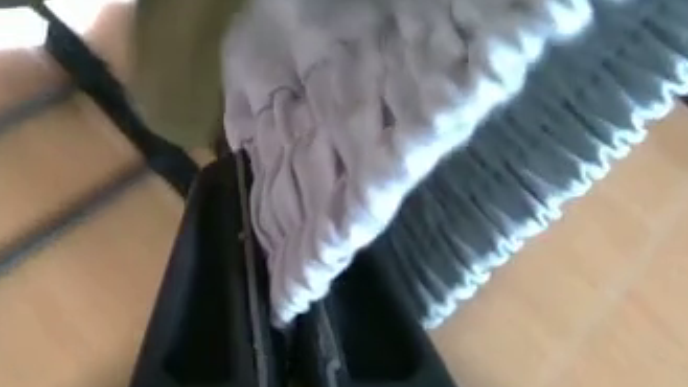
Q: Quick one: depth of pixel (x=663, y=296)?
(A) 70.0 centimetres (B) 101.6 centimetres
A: B
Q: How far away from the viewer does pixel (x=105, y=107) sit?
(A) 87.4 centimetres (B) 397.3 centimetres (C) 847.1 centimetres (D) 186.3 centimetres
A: A
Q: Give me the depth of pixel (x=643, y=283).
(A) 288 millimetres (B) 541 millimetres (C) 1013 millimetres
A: C
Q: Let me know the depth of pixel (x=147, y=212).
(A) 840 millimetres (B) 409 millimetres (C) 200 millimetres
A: A
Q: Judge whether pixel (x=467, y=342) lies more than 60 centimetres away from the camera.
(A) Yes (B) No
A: A
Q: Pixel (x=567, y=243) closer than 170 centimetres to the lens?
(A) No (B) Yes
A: B
